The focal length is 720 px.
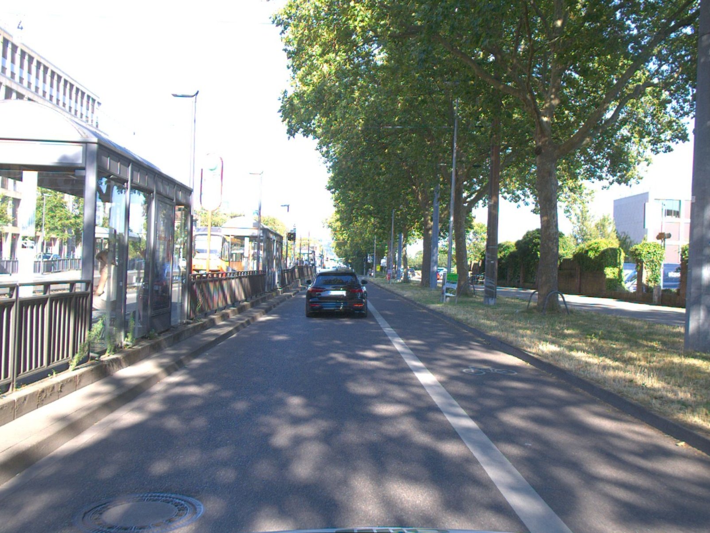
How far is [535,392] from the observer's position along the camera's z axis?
28.8 feet

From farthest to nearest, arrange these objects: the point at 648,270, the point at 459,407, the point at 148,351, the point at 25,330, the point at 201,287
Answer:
1. the point at 648,270
2. the point at 201,287
3. the point at 148,351
4. the point at 459,407
5. the point at 25,330

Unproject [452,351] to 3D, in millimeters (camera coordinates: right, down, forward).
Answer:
(1776, 1467, 13035)

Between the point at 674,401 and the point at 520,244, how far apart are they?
52426mm

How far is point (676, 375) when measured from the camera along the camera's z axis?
951cm

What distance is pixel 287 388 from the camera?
8891 mm

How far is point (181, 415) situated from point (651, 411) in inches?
188

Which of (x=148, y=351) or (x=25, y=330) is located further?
(x=148, y=351)

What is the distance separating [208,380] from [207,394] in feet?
3.00

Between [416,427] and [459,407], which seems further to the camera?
[459,407]

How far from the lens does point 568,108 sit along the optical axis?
28.7 meters

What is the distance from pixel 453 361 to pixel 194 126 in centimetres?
747

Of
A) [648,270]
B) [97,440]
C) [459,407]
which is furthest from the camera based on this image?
[648,270]

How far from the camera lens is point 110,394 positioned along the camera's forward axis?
768cm

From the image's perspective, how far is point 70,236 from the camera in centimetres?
7941

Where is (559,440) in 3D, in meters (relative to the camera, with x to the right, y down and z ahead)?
(1.82, 1.48, 6.39)

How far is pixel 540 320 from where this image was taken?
760 inches

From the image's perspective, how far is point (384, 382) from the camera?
948 centimetres

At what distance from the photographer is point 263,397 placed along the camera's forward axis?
8.36m

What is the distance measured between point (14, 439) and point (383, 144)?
35.9 meters

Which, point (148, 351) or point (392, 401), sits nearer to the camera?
point (392, 401)

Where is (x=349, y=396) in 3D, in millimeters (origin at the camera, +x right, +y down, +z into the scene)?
(-66, 1436, 8335)

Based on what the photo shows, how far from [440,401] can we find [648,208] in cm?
3161
